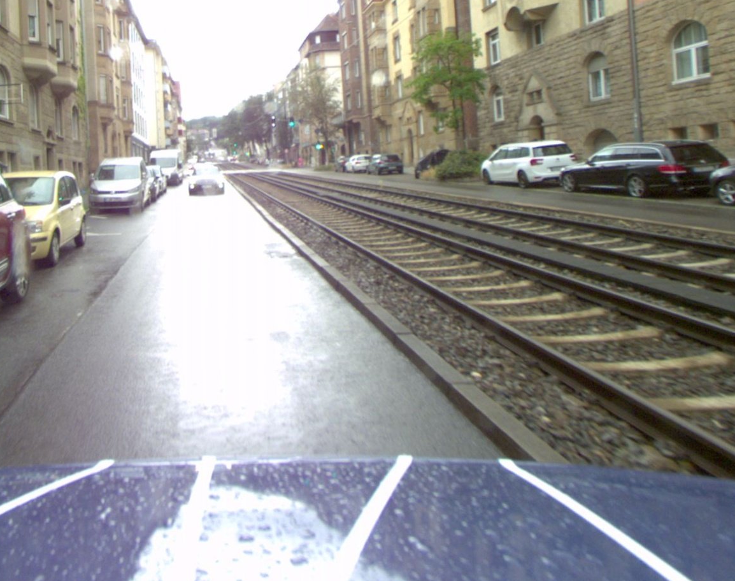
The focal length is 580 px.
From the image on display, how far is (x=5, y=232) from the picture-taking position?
5543 mm

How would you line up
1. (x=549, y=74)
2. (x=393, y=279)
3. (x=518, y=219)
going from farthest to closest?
1. (x=549, y=74)
2. (x=518, y=219)
3. (x=393, y=279)

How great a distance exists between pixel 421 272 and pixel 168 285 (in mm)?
3805

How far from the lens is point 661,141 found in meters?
23.6

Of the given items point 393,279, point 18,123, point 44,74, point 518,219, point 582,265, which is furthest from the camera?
point 44,74

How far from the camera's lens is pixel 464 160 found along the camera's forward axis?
29600 millimetres

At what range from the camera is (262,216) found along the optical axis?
16134 mm

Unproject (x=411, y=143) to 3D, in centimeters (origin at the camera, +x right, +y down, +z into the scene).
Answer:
(306, -1176, 4778)

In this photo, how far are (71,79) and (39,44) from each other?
167 inches

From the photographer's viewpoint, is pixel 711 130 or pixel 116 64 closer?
pixel 711 130

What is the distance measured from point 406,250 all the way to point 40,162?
1695 cm

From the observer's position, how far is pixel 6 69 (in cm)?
1624

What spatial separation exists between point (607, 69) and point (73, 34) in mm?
23210

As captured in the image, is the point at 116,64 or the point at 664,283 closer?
the point at 664,283

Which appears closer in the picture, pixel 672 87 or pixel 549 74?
pixel 672 87

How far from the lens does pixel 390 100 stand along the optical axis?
1994 inches

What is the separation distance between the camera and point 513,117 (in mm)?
32644

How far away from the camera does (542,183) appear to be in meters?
22.5

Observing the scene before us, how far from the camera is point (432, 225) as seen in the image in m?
13.3

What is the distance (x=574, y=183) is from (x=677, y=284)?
1310cm

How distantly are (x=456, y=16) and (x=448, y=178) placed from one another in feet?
49.8

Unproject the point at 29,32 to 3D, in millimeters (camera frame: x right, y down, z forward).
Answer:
(-12438, -9316, 17949)

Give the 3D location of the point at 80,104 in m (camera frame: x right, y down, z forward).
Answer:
(-14.98, -9.40, 26.71)
